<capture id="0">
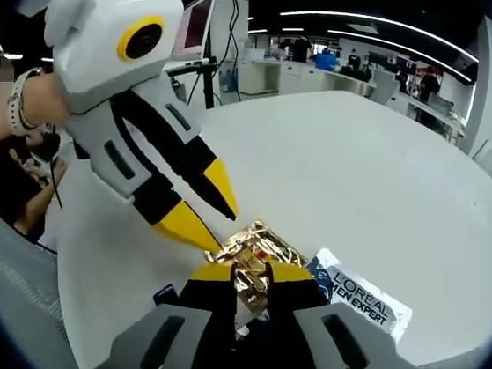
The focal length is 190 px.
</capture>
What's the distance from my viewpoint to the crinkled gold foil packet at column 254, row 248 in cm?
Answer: About 15.9 centimetres from the camera.
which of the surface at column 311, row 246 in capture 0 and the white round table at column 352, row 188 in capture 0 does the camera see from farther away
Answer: The white round table at column 352, row 188 in capture 0 is more distant.
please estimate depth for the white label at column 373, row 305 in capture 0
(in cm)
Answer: About 10.1 centimetres.
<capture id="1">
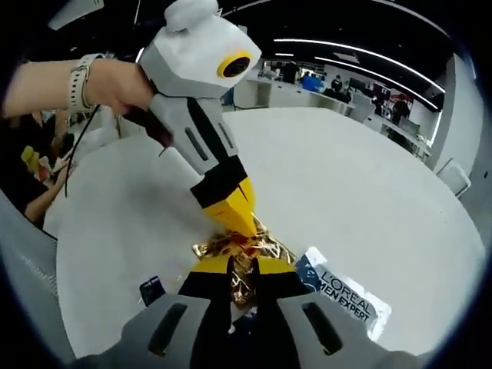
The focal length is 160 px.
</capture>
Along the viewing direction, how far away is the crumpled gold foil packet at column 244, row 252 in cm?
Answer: Somewhere near 12.8 centimetres.
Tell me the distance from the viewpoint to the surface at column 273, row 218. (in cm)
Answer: Depth: 16.2 centimetres.
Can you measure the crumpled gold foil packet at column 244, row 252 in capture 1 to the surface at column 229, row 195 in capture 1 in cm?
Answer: ~5.3 centimetres
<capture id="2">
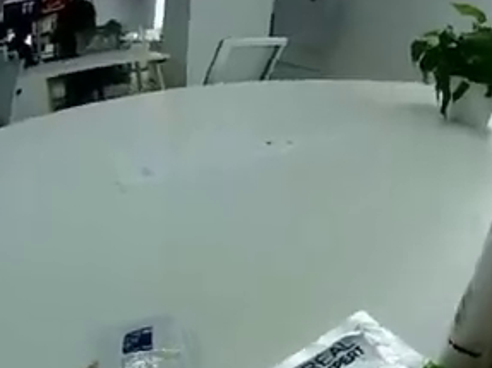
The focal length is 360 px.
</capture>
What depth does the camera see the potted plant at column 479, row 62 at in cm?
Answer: The depth is 72.3 centimetres.
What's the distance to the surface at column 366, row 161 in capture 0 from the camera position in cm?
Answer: The camera is 26.9 centimetres from the surface at column 366, row 161 in capture 0.
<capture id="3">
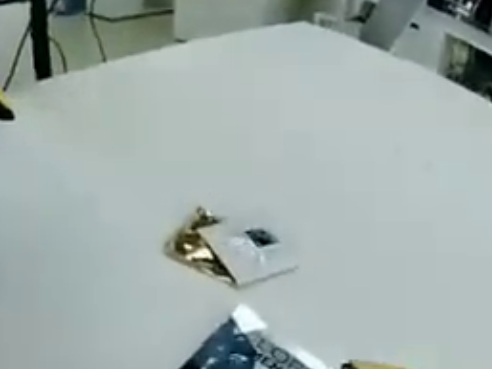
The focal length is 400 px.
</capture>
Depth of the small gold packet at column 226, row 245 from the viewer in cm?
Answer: Around 31.2 centimetres.
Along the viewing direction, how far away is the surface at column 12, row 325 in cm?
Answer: It's 21.1 centimetres away.
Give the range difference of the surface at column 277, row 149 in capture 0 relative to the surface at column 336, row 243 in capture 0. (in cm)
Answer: About 13.4 centimetres further away.
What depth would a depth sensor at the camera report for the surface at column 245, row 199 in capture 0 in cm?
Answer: Roughly 20.6 centimetres from the viewpoint.
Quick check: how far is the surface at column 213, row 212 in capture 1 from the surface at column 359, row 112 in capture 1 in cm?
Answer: Estimated: 210.9 centimetres.
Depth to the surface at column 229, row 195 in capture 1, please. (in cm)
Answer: Looks like 11.2 centimetres.
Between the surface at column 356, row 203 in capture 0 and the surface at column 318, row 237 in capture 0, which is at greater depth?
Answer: The surface at column 356, row 203 in capture 0, it's more distant.
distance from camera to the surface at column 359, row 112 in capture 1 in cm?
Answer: 142.2 centimetres from the camera.
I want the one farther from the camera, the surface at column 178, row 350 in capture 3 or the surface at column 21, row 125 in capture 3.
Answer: I think the surface at column 21, row 125 in capture 3.
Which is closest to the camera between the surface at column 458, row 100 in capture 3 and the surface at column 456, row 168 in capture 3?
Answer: the surface at column 456, row 168 in capture 3
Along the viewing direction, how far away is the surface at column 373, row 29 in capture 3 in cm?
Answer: Roughly 193.8 centimetres from the viewpoint.
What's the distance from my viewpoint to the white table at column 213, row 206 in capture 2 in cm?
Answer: 39.2 centimetres.
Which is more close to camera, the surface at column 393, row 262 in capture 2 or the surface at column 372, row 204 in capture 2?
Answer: The surface at column 393, row 262 in capture 2, it seems.
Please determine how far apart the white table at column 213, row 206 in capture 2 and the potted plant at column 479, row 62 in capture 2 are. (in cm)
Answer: I get 75.3 centimetres.
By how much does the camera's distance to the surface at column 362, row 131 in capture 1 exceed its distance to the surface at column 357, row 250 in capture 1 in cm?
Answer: Estimated 42.3 centimetres.
